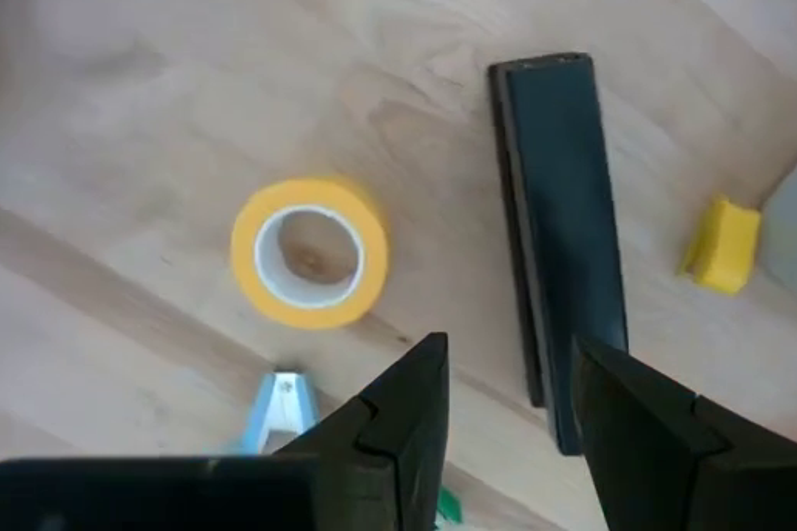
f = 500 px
Tip to tip, the small yellow block measures about 3.6 centimeters.
The camera sees the small yellow block at a depth of 20.9 centimeters.
